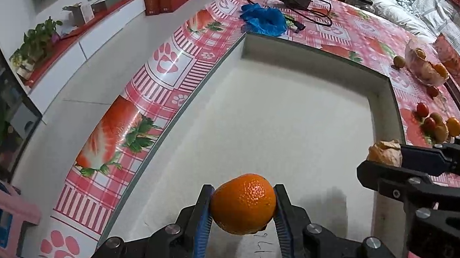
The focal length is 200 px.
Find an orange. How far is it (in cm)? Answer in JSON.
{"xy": [243, 204], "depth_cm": 9.1}
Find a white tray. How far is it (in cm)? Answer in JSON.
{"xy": [296, 115], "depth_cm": 20.2}
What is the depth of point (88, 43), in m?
1.046
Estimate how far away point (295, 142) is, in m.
0.183
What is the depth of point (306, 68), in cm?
24.7
